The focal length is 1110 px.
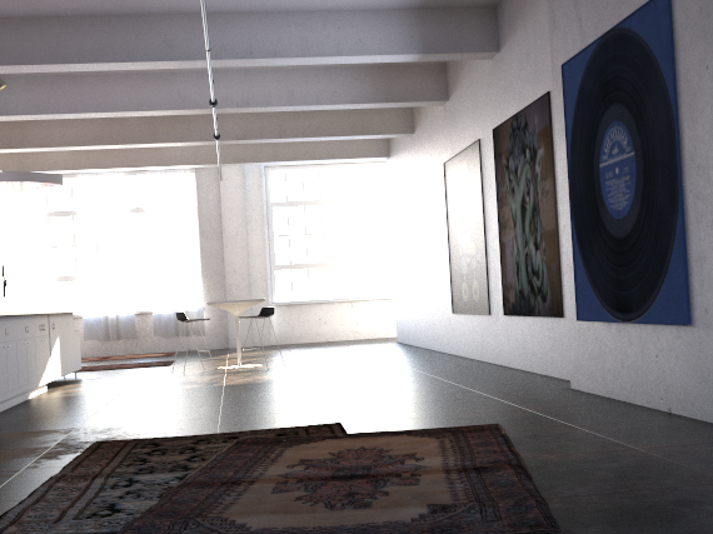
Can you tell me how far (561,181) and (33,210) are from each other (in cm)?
1566

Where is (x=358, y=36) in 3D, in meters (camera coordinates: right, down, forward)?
(0.02, -2.47, 11.92)

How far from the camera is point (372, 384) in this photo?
11116 mm

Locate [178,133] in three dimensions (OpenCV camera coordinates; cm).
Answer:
(-278, -209, 1744)

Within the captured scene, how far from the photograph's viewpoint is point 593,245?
8552mm

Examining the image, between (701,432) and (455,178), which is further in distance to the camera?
(455,178)

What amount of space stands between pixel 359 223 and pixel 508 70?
12.0 meters

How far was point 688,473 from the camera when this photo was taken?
16.1 ft

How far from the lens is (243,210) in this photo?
23.0 meters

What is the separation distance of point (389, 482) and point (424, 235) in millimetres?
12547

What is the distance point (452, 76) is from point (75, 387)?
20.4 feet

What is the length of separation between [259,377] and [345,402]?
407 centimetres

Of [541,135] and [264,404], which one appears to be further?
[541,135]

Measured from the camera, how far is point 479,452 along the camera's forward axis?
5.80 meters

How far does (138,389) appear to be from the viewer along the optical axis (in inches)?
491

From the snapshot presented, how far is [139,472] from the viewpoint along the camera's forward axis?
19.3 ft

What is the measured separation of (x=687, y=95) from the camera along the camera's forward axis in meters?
6.69

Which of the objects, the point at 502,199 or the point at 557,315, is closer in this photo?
the point at 557,315

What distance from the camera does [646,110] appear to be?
24.1ft

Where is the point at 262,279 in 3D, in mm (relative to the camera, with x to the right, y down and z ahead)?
(-1957, 261, 23088)

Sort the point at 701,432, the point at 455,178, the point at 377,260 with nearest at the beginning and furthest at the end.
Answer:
the point at 701,432, the point at 455,178, the point at 377,260

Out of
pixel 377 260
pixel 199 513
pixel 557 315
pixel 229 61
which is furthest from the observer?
pixel 377 260

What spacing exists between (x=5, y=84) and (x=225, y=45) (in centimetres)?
339
